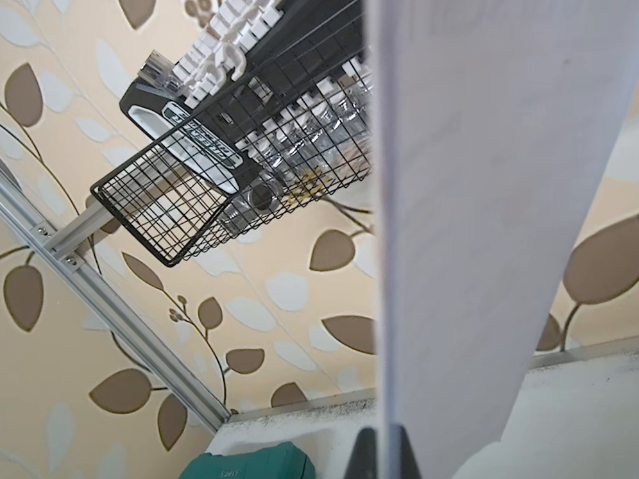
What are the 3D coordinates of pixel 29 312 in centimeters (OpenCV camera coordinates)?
(-44.4, 10.2, 75.5)

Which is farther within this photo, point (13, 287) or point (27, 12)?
point (13, 287)

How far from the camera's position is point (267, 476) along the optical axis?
569 millimetres

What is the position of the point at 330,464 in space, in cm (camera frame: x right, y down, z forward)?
(2.2, 27.7, 59.9)

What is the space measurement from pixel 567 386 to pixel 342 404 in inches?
13.09

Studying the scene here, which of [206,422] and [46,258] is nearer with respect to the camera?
[46,258]

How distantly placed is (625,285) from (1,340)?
84.6cm

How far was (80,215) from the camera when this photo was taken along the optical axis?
2.273ft

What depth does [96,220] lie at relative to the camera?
679 millimetres

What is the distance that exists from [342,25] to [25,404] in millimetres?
748

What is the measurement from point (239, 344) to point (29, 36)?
49.1 cm

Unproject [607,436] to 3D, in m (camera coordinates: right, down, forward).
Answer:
(0.265, 0.168, 0.373)

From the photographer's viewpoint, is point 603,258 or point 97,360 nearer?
point 603,258

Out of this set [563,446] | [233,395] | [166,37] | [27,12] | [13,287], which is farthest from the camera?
[233,395]

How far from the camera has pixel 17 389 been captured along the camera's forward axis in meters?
0.724

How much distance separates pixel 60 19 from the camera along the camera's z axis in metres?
0.521

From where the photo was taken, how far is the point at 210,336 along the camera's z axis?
0.782 m

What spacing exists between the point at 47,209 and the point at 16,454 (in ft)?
1.104

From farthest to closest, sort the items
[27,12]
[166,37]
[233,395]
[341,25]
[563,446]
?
1. [233,395]
2. [27,12]
3. [166,37]
4. [563,446]
5. [341,25]

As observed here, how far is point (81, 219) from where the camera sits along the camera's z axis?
693mm

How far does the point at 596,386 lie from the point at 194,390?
0.700 metres

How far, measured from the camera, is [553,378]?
0.454 meters

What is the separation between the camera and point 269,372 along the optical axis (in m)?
0.768
